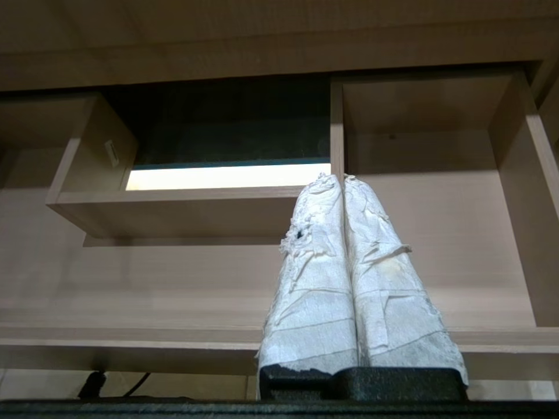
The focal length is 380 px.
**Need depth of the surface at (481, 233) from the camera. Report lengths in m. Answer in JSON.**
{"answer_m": 0.511}

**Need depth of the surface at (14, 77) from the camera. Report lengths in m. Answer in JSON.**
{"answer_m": 0.550}

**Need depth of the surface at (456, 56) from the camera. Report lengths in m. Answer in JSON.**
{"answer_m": 0.459}

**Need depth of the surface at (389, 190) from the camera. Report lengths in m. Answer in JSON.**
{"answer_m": 0.569}

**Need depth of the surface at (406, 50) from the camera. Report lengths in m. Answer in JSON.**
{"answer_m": 0.457}

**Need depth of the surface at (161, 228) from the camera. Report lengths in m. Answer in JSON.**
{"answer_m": 0.565}

